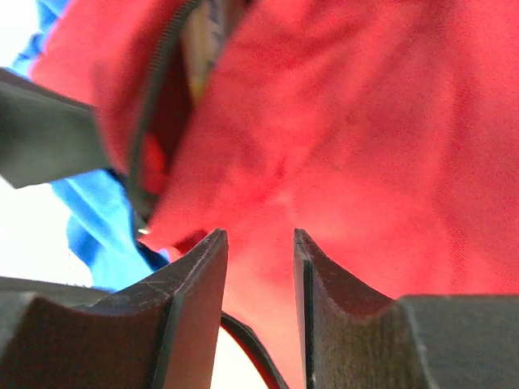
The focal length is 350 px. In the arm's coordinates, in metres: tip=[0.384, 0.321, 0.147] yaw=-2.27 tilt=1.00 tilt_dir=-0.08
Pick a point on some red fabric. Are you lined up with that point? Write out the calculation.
Red fabric: at (419, 146)
Going straight down, the gripper lands at: (332, 219)
Gap right in the image ≈ 0.047 m
Gap up in the image ≈ 0.040 m
Image right, in the arm's axes = (cos(yaw), sin(yaw)) = (cos(-2.27), sin(-2.27)) = (-0.644, -0.765)
Image up, in the arm's axes = (-sin(yaw), cos(yaw)) = (0.765, -0.644)
Move = gap right × image right + gap up × image up = 0.047 × (-0.644, -0.765) + 0.040 × (0.765, -0.644) = (0.000, -0.062) m
Target = tip + move = (0.384, 0.321) + (0.000, -0.062) = (0.384, 0.259) m
Length of the move = √(0.000² + (-0.062)²) = 0.062 m
Lined up (within 0.02 m)? 0.062 ≥ 0.02, so no
